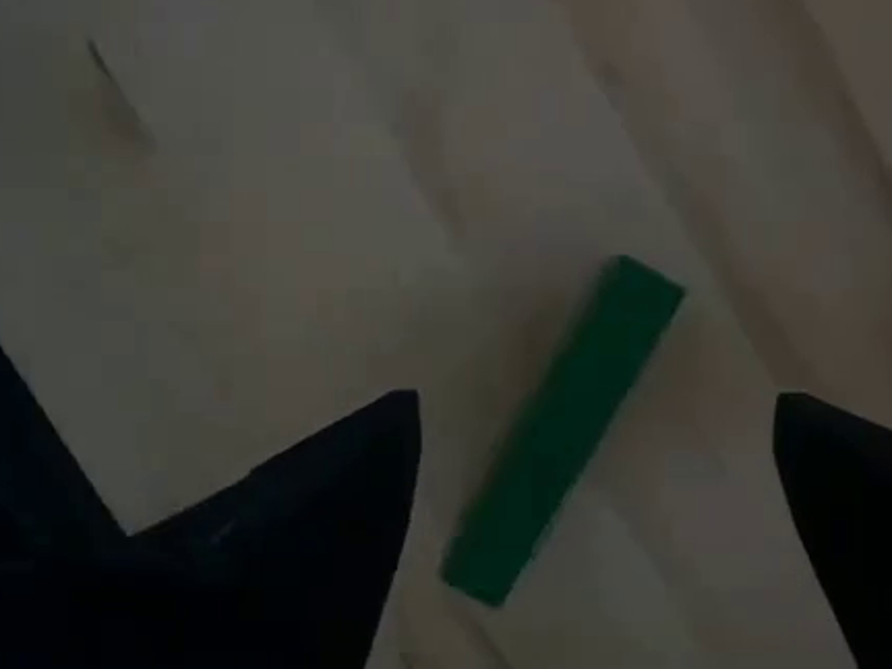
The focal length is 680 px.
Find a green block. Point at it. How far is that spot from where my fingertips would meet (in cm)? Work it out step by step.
Where the fingertips would meet: at (602, 414), depth ≈ 10.9 cm
Green block: at (603, 357), depth ≈ 13.9 cm
Forward = object depth − fingertip depth = 13.9 − 10.9 = 3.0 cm
Right of the fingertips ≈ 0.3 cm
Down from the fingertips ≈ -0.7 cm
Total distance = √(forward² + right² + down²) = √(3.0² + 0.3² + (-0.7)²) = 3.1 cm
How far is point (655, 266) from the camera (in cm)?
15.4
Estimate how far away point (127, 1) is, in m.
0.152
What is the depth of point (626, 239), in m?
0.154
